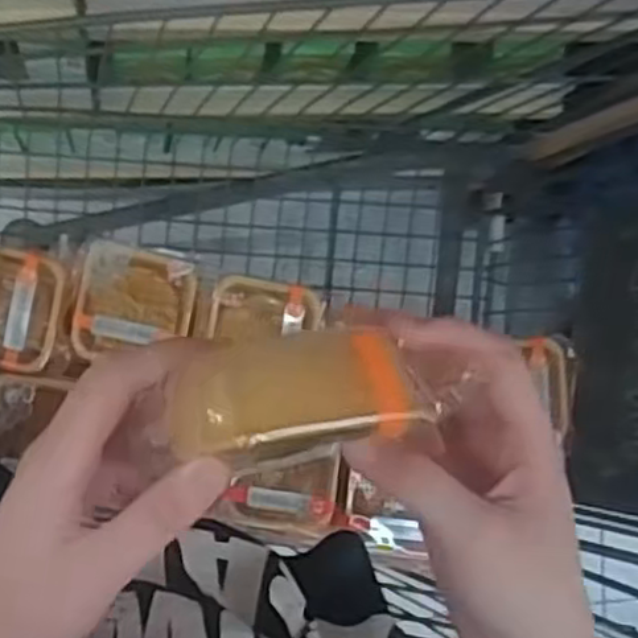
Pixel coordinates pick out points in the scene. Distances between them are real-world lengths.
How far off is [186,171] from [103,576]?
65.7cm

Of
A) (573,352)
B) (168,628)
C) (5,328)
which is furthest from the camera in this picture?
(573,352)

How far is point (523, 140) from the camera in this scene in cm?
95.2

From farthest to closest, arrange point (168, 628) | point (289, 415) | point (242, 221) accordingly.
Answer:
point (242, 221), point (168, 628), point (289, 415)

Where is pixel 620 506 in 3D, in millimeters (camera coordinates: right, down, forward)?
(247, 156, 774)

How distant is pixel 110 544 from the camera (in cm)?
29.4

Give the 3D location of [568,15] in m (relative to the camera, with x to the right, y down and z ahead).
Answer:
(0.156, -0.190, 0.642)

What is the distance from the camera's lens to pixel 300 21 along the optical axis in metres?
0.644

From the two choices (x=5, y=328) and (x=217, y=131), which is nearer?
(x=5, y=328)

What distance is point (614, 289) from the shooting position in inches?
31.27

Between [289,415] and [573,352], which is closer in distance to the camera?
[289,415]

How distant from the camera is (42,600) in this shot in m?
0.285

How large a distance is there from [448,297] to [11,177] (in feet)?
1.481

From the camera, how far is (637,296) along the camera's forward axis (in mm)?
773

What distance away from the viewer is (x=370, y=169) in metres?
0.959

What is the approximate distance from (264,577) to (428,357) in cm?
16.8

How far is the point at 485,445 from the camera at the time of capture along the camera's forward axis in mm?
350

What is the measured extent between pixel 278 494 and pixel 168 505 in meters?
0.416

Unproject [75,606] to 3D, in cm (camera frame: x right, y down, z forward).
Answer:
(-8.1, 9.5, 29.0)

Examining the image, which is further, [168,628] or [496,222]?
[496,222]

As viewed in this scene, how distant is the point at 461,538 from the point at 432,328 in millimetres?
73

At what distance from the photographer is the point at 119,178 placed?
0.894 metres

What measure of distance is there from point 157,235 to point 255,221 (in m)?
0.098
